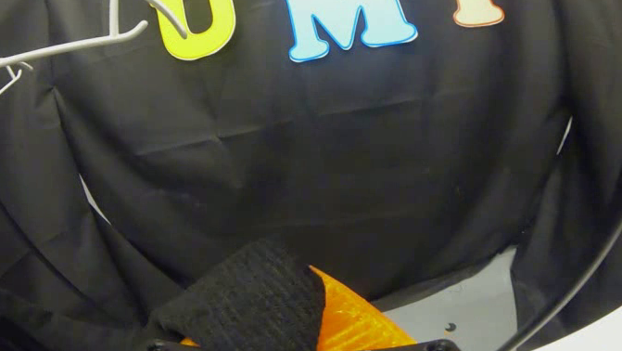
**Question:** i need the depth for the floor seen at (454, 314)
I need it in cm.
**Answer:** 100.3 cm

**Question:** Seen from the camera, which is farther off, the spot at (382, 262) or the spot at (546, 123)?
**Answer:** the spot at (382, 262)

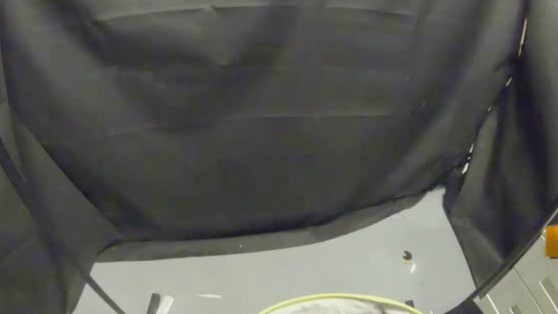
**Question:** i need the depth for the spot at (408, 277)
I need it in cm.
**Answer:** 102.1 cm

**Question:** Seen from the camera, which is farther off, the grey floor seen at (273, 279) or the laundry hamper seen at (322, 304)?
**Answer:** the grey floor

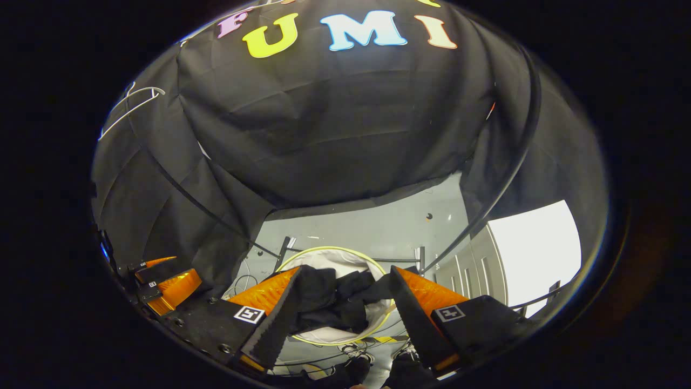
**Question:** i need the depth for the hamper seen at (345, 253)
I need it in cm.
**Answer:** 54.5 cm

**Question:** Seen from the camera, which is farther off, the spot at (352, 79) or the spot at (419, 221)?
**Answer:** the spot at (419, 221)

